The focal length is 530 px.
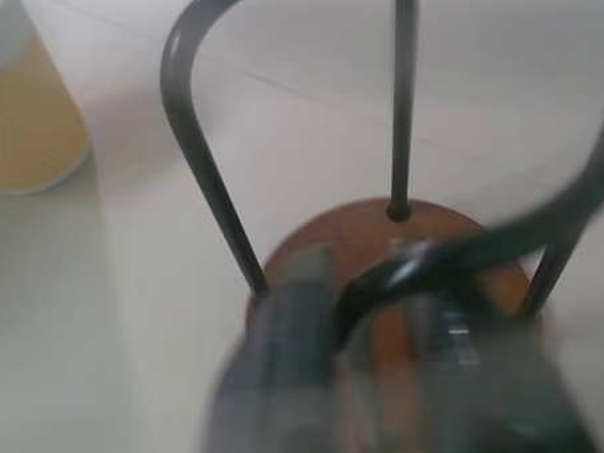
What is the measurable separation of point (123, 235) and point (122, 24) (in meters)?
0.158

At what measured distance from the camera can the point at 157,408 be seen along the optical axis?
0.201 metres

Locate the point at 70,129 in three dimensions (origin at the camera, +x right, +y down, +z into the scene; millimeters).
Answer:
(-108, -46, 247)

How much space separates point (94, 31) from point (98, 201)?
5.32 inches

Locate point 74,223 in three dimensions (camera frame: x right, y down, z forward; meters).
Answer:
(-0.109, -0.002, 0.254)

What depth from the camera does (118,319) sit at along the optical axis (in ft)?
0.738

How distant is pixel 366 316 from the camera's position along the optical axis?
77 millimetres

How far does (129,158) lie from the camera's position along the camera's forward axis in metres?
0.270

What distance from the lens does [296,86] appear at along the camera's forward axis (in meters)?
0.282

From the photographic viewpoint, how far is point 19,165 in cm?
24.2

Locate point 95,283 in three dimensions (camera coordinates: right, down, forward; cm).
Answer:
(-9.1, 2.5, 23.6)

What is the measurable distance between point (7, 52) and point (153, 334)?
12.5cm

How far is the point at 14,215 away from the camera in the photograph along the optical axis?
0.260 meters

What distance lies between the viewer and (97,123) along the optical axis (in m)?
0.284

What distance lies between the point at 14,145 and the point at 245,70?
4.88 inches

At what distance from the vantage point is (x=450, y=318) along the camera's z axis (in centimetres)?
7.2

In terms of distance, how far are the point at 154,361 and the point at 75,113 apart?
126mm
